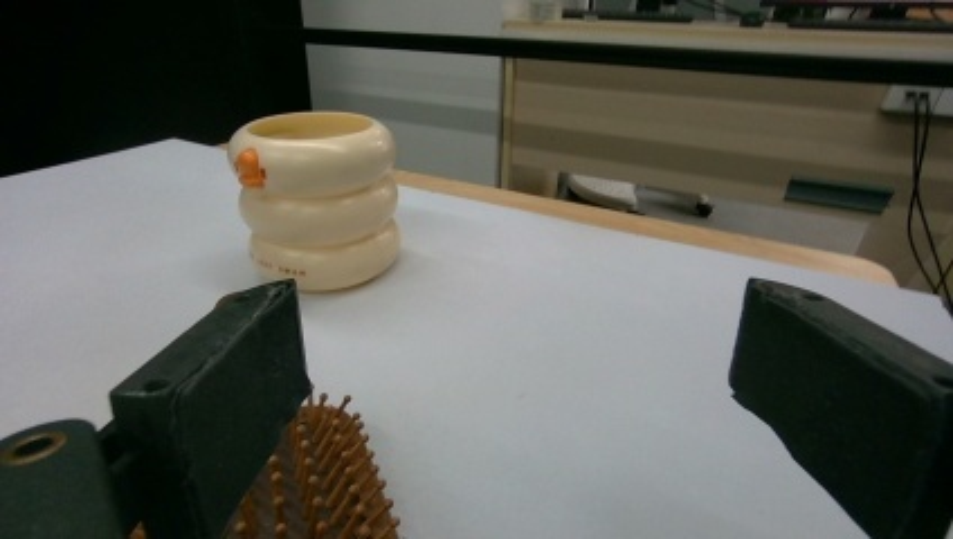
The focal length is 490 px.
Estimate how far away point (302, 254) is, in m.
0.301
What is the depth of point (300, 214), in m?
0.288
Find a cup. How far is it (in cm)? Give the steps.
Pixel: (318, 201)
Opposite edges: (240, 206), (397, 197)
Size in the image = sqrt((397 - 240)^2 + (206 - 197)^2) = 157 px
True size: about 9.6 cm
Distance from the camera = focal length * true size / size in the image = 490 * 9.6 / 157 = 30.0 cm
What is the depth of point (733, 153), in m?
1.276
